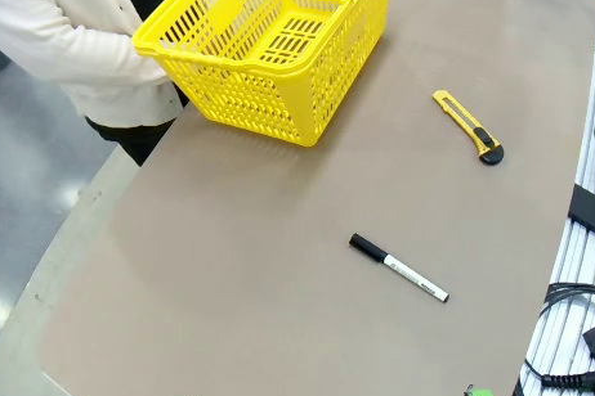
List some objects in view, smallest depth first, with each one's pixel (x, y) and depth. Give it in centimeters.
1. black and white marker: [379, 255], 54.9 cm
2. yellow utility knife: [490, 149], 58.0 cm

